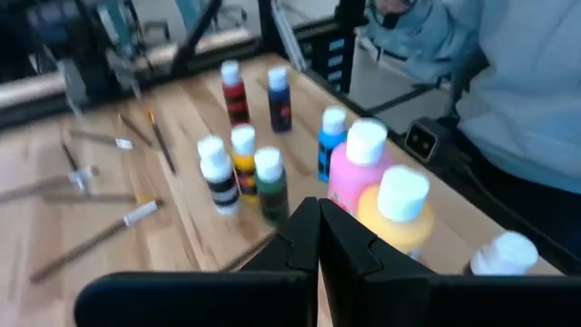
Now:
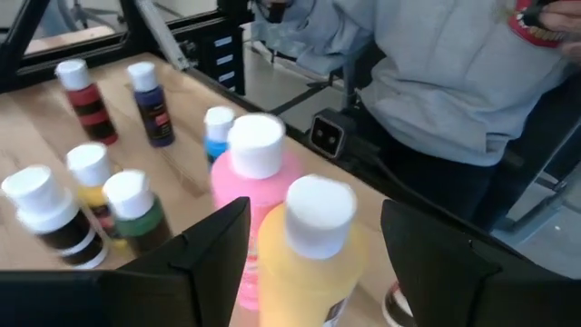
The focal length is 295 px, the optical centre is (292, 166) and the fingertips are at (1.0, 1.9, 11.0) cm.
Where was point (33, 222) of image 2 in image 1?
[207, 172]
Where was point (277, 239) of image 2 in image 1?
[371, 205]
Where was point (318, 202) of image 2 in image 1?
[404, 184]
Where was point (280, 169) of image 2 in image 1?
[378, 160]
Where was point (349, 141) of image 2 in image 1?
[441, 148]
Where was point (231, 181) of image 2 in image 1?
[345, 164]
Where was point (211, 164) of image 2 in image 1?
[323, 152]
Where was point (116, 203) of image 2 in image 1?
[260, 169]
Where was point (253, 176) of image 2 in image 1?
[360, 162]
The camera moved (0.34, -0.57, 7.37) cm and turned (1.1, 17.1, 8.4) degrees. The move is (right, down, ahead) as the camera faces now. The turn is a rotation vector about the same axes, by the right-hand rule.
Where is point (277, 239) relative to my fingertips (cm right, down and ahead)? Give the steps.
In image 1: (371, 205)
Lens distortion: small
With the camera's turn undone = (371, 205) rotated by (-1.1, -17.1, -8.4) degrees = (287, 204)
Shift in y = 204 - 239 = -35 px
Pixels from centre = 204 - 166 = 38 px
Depth = (focal length * move down - pixels from centre * move ahead) / shift = (295 * (-0.57) - 38 * 7.37) / (-35) = (-168.15 - 280.06) / (-35) = -448.21 / (-35) = 12.8 cm
Right of the camera = (x - centre x) * depth / focal length = (277 - 292) * 12.8 / 295 = -0.7 cm
Down from the camera = (y - centre y) * depth / focal length = (239 - 166) * 12.8 / 295 = 3.2 cm
From the fingertips = (right, down, depth) - fingertips = (-0.7, 3.2, 12.8) - (1.0, 1.9, 11.0) = (-1.7, 1.3, 1.8) cm
Is that point where the fingertips would close? no
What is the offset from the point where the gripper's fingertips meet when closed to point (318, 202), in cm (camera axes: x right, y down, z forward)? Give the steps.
In image 1: (404, 184)
Lens distortion: small
With the camera's turn undone = (404, 184) rotated by (-1.1, -17.1, -8.4) degrees = (313, 179)
Shift in y = 179 - 202 = -23 px
Pixels from centre = 179 - 166 = 13 px
Depth = (focal length * move down - pixels from centre * move ahead) / shift = (295 * (-0.57) - 13 * 7.37) / (-23) = (-168.15 - 95.81) / (-23) = -263.96 / (-23) = 11.5 cm
Right of the camera = (x - centre x) * depth / focal length = (318 - 292) * 11.5 / 295 = 1.0 cm
Down from the camera = (y - centre y) * depth / focal length = (202 - 166) * 11.5 / 295 = 1.4 cm
From the fingertips = (right, down, depth) - fingertips = (1.0, 1.4, 11.5) - (1.0, 1.9, 11.0) = (0.0, -0.5, 0.5) cm
Is that point where the fingertips would close? maybe
